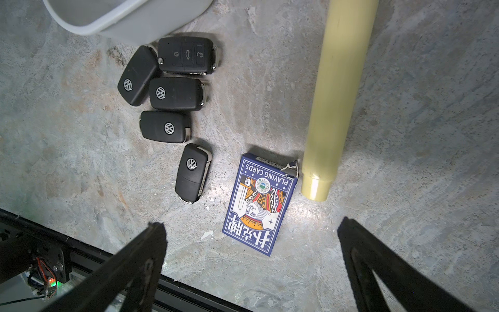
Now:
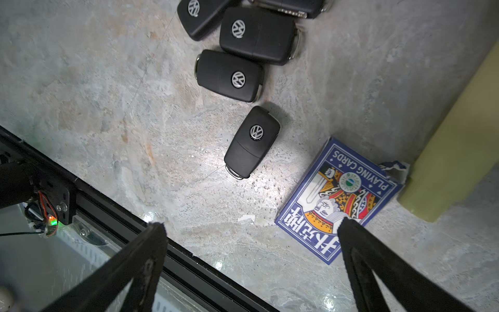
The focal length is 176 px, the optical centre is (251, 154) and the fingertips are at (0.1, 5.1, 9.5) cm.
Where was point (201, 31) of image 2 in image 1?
[136, 99]
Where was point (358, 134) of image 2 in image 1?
[266, 147]
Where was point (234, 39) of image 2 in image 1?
[160, 100]
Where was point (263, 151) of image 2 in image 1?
[200, 177]
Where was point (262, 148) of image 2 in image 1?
[199, 175]
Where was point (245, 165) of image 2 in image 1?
[191, 191]
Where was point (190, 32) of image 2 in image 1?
[129, 102]
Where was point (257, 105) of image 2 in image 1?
[190, 143]
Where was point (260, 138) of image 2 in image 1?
[195, 167]
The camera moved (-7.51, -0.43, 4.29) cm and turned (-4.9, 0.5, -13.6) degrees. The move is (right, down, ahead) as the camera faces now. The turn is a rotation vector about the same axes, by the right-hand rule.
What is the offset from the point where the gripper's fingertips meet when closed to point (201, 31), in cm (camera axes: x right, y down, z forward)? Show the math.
In image 1: (136, 99)
Lens distortion: small
Without the rotation = (136, 99) rotated by (4.9, -0.5, 13.6) degrees = (148, 55)
Shift in x = 148 - 201 = -53 px
Pixels from centre = 148 - 251 = -103 px
Depth = (focal length × move right - pixels from centre × move ahead) / shift = (176 × (-7.51) - (-103) × 4.29) / (-53) = (-1321.76 - (-441.87)) / (-53) = -879.89 / (-53) = 16.6 cm
Right of the camera ≈ -4.8 cm
Down from the camera ≈ -10.9 cm
From the fingertips = (right, down, depth) - fingertips = (-4.8, -10.9, 16.6) - (0.1, 5.1, 9.5) = (-4.9, -16.0, 7.1) cm
Between the fingers? no
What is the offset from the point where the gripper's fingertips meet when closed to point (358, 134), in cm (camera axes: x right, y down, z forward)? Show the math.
In image 1: (266, 147)
Lens distortion: small
Without the rotation = (266, 147) rotated by (4.9, -0.5, 13.6) degrees = (268, 136)
Shift in x = 268 - 358 = -90 px
Pixels from centre = 268 - 251 = 17 px
Depth = (focal length × move right - pixels from centre × move ahead) / shift = (176 × (-7.51) - 17 × 4.29) / (-90) = (-1321.76 - 72.93) / (-90) = -1394.69 / (-90) = 15.5 cm
Right of the camera ≈ 9.5 cm
Down from the camera ≈ -1.6 cm
From the fingertips = (right, down, depth) - fingertips = (9.5, -1.6, 15.5) - (0.1, 5.1, 9.5) = (9.4, -6.7, 6.0) cm
Between the fingers? no
